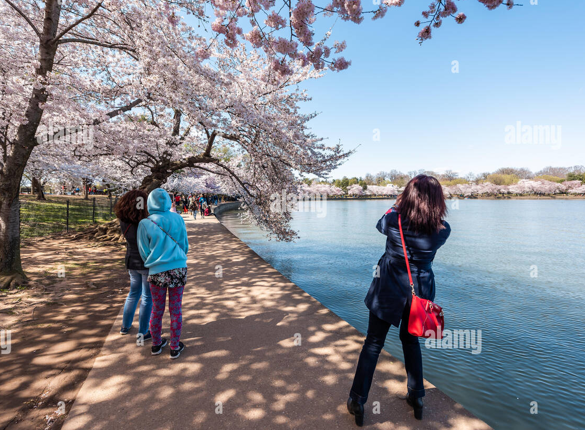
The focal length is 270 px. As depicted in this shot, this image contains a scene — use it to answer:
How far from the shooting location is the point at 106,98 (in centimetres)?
884

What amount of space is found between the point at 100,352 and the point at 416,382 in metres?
3.72

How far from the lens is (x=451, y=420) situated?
7.38ft

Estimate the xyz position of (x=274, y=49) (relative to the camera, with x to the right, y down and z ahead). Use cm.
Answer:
(-28, -270, 460)

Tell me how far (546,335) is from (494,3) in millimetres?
6580

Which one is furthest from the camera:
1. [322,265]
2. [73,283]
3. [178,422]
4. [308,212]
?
[308,212]

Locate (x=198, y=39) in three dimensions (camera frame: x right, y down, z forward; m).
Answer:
(-2.72, -5.07, 8.23)

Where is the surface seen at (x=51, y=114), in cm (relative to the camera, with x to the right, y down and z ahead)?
(-702, -292, 826)

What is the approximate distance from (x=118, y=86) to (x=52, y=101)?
2.52 meters

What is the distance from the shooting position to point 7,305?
487 centimetres

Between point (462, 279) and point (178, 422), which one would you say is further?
point (462, 279)

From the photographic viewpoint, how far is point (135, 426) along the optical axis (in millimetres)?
2211

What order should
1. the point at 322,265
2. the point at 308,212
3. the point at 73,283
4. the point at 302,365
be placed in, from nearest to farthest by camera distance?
the point at 302,365
the point at 73,283
the point at 322,265
the point at 308,212

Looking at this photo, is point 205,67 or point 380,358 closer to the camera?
point 380,358

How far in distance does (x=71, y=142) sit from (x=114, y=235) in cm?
409

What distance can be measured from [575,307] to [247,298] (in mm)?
9165

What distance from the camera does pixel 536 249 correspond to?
50.2 feet

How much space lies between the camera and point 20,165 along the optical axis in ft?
19.5

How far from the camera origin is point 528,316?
22.1 ft

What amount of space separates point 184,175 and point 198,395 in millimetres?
18898

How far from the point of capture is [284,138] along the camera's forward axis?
8168mm

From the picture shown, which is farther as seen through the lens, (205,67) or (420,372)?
(205,67)

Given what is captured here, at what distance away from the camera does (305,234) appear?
2155 centimetres
